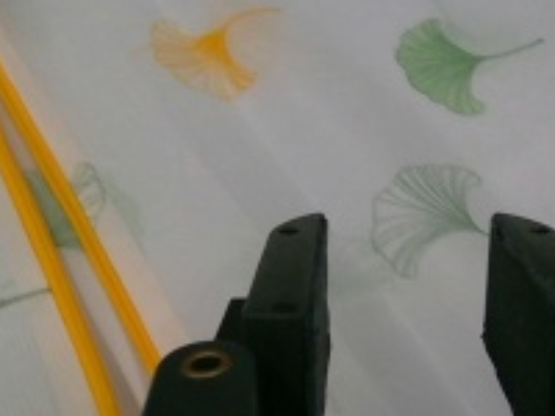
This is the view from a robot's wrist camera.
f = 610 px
closer one? the surface at 253,353 / the surface at 298,70 Answer: the surface at 253,353
is the surface at 223,45 closer than 50 cm to the camera Answer: yep
So how much further back is the surface at 123,79 than the surface at 251,203, then? Answer: 3.5 cm
Looking at this photo, what's the depth of the surface at 412,203? Answer: 20.6 cm
